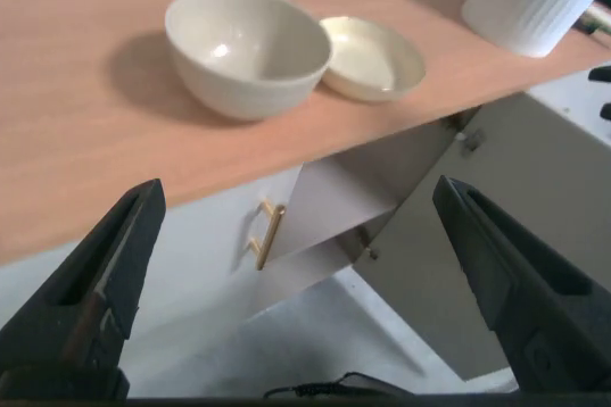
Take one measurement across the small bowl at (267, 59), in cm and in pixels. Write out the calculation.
Actual size: about 13.4 cm
Opposite edges: (174, 59), (329, 59)
Apparent size = 329 - 174 = 155 px
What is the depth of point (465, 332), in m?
0.795
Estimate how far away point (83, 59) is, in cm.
33.7
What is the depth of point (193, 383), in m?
0.846
